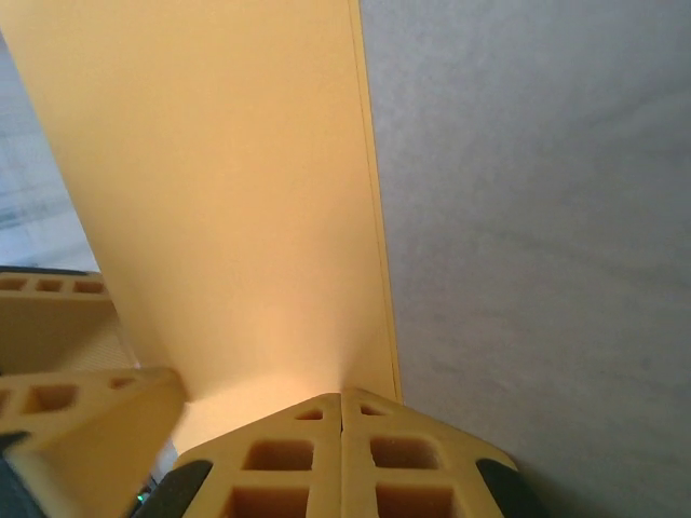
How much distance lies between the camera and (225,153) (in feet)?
0.27

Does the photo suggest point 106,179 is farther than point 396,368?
Yes

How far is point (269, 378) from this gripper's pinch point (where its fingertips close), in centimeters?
2.2

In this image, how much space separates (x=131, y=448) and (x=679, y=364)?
0.11 m

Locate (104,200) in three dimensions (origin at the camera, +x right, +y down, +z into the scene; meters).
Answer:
(-0.060, -0.014, 0.107)

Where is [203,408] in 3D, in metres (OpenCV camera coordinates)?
(-0.042, 0.046, 0.127)

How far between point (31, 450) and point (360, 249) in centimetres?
7.4

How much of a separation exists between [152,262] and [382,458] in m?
0.07

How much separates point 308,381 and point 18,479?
0.06 m

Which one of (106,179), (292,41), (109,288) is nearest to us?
(292,41)

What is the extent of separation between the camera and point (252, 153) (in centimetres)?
7.8

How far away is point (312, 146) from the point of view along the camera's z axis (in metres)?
0.07

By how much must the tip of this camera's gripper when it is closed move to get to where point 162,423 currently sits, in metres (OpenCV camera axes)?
(-0.049, 0.011, 0.019)

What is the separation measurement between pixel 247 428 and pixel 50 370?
110mm

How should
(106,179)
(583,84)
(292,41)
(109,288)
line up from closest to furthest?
(583,84)
(292,41)
(106,179)
(109,288)

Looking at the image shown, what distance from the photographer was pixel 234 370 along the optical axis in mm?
110

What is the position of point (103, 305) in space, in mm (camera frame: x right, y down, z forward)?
(-82, 17, 145)

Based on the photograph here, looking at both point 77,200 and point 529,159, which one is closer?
point 529,159

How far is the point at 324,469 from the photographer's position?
0.06m

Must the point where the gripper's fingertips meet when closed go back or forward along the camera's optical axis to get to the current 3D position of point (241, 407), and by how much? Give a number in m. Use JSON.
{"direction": "forward", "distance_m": 0.022}

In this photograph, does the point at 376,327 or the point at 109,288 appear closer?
the point at 376,327

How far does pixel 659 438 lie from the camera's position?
1.82 inches

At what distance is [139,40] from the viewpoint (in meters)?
0.08

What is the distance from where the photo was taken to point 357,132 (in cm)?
6.2

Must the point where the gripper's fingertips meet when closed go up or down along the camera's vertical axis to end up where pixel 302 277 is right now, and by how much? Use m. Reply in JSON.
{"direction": "up", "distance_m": 0.030}

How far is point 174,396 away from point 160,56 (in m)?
0.09

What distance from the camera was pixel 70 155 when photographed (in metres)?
0.11
